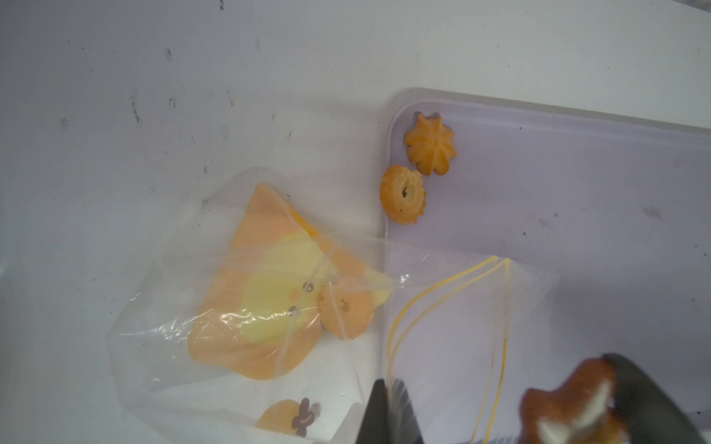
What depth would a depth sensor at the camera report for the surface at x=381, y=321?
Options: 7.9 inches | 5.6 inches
7.9 inches
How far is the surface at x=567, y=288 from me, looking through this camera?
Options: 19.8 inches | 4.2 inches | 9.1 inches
9.1 inches
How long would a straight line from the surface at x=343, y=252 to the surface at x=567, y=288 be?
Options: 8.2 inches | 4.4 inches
8.2 inches
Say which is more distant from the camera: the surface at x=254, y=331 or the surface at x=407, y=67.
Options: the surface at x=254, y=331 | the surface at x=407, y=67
the surface at x=407, y=67
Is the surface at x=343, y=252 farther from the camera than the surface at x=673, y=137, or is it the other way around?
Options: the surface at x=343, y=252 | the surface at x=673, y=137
the surface at x=673, y=137
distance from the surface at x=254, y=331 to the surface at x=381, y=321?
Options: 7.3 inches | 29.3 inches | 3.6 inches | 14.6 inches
3.6 inches
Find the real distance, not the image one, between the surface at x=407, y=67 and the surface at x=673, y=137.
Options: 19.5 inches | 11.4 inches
11.4 inches
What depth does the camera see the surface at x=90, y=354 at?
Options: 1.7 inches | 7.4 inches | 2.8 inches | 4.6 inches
7.4 inches
